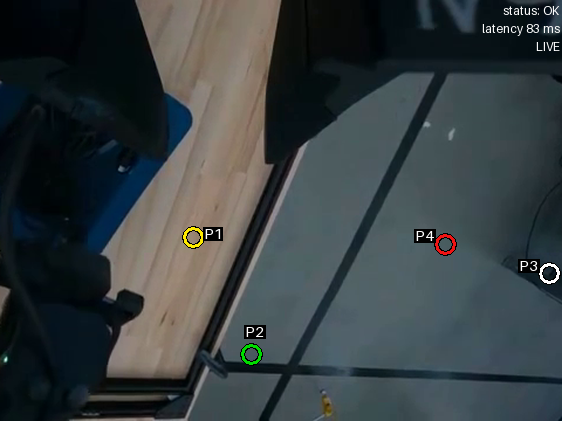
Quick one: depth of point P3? 9 feet.
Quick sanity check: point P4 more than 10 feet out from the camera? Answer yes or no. No.
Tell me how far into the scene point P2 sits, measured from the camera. 7 feet.
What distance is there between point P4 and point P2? 4 feet.
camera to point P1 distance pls 2 feet.
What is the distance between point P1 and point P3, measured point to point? 10 feet.
